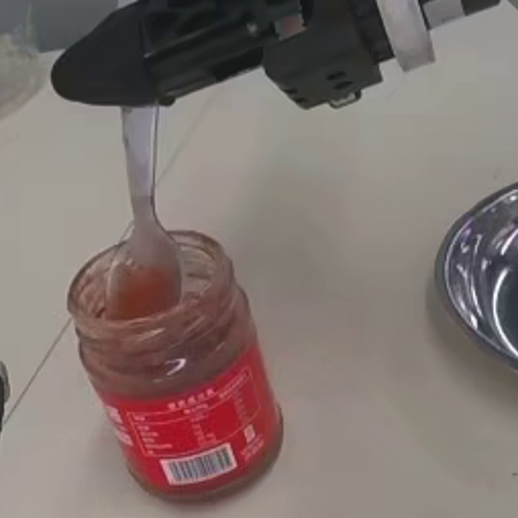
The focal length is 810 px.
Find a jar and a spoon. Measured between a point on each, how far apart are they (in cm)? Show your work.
Jar: at (178, 376), depth ~ 24.2 cm
Spoon: at (145, 274), depth ~ 25.3 cm
Offset across the image ~ 3.3 cm
Depth offset = 25.3 - 24.2 = 1.1 cm
Straight-line distance = sqrt(offset across the image**2 + depth offset**2) = sqrt(3.3**2 + 1.1**2) = 3.5 cm
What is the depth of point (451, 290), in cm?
30.0
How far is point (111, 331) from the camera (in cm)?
23.8
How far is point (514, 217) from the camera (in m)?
0.328
